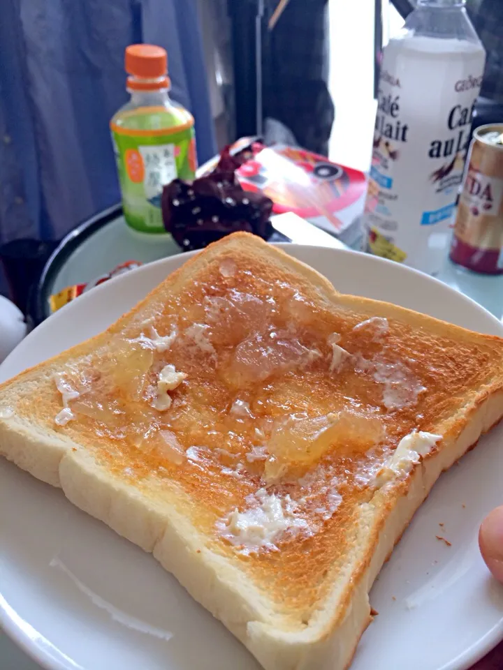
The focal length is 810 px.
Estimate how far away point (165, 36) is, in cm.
84.5
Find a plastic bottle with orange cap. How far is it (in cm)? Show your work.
Position in the image: (149, 139)
Opposite edges: (149, 232), (151, 45)
Apparent span = sqrt((151 - 149)**2 + (232 - 45)**2) = 187 px
Real span ~ 15.5 cm
Depth = focal length * real span / apparent span = 810 * 15.5 / 187 = 67.1 cm
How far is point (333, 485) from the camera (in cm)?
46.6
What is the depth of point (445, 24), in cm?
57.8
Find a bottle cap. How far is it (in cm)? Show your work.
Position in the image: (146, 65)
Opposite edges: (131, 44), (161, 87)
Apparent span = sqrt((161 - 131)**2 + (87 - 44)**2) = 52 px
Real span ~ 4.1 cm
Depth = focal length * real span / apparent span = 810 * 4.1 / 52 = 63.9 cm
